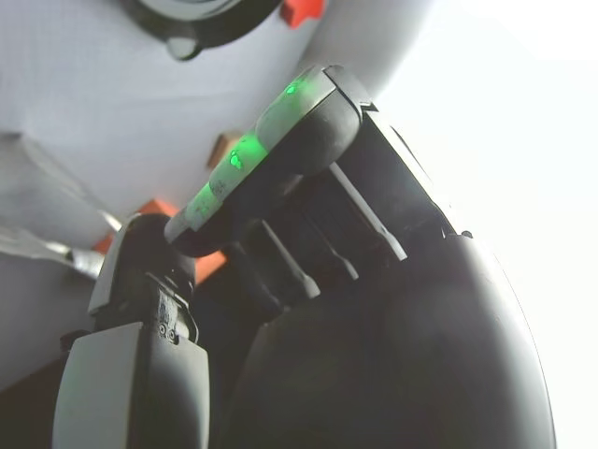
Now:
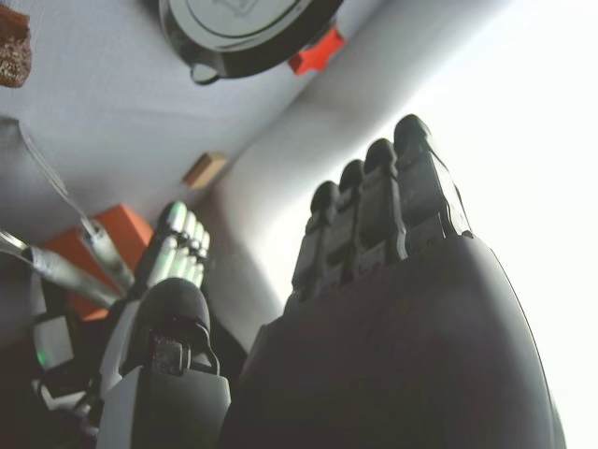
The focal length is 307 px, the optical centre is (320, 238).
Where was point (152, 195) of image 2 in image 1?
[181, 185]
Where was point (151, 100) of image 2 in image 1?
[144, 88]
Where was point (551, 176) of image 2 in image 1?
out of view
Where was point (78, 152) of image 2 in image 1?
[91, 154]
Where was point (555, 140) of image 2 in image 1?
out of view
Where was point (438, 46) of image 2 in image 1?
out of view
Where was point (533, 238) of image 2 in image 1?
out of view
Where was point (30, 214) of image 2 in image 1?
[69, 219]
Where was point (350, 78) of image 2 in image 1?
[357, 18]
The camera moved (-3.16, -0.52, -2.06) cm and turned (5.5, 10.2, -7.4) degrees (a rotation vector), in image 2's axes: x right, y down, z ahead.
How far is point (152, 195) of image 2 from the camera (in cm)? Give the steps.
Same point in image 1: (181, 185)
Lens distortion: small
Corrected for the turn = (181, 185) rotated by (-5.5, -10.2, 7.4) degrees = (119, 188)
Disparity in x = 119 - 152 = -33 px
Pixels from centre = 119 - 320 = -201 px
Depth = (focal length * move right - pixels from centre * move ahead) / disparity = (307 * (-3.16) - (-201) * (-2.06)) / (-33) = (-970.12 - 414.06) / (-33) = -1384.18 / (-33) = 41.9 cm
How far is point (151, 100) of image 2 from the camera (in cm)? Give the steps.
Same point in image 1: (144, 88)
Lens distortion: small
Corrected for the turn = (144, 88) rotated by (-5.5, -10.2, 7.4) degrees = (95, 81)
Disparity in x = 95 - 151 = -56 px
Pixels from centre = 95 - 320 = -225 px
Depth = (focal length * move right - pixels from centre * move ahead) / disparity = (307 * (-3.16) - (-225) * (-2.06)) / (-56) = (-970.12 - 463.5) / (-56) = -1433.62 / (-56) = 25.6 cm
